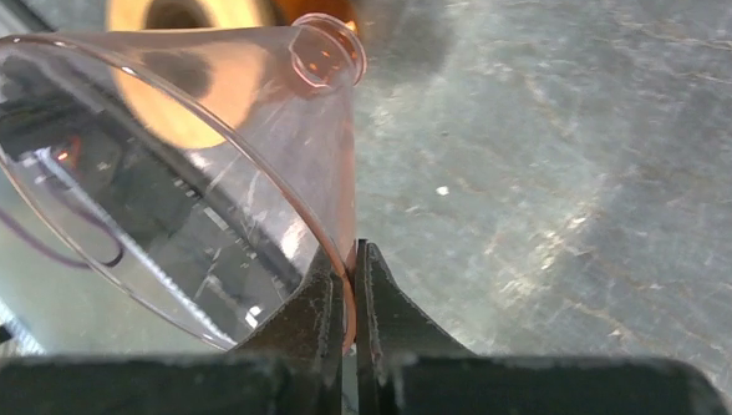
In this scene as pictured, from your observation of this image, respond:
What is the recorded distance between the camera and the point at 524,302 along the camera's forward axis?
0.410 m

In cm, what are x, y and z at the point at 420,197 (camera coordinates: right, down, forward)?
(4.2, -0.8, 42.3)

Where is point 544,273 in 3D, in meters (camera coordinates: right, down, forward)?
(0.130, 0.048, 0.394)

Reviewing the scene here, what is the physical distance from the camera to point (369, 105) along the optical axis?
417 mm

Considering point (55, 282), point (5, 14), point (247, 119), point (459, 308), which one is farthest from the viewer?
point (55, 282)

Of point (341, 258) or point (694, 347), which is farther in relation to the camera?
point (694, 347)

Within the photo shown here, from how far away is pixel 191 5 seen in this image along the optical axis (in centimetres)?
28.9

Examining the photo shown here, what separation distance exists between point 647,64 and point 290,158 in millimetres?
287

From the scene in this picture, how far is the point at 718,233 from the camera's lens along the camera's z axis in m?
0.332

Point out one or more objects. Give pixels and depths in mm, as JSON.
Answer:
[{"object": "coffee filter", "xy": [168, 176], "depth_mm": 168}]

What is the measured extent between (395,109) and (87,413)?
38.8cm

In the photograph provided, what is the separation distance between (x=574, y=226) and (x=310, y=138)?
29.2 centimetres

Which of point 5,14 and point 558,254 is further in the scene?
point 5,14

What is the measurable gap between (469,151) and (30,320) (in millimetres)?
750

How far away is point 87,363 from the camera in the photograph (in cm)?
3.4

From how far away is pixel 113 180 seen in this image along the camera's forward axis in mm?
161

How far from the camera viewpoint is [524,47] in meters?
0.349

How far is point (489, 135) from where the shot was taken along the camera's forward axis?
1.245ft
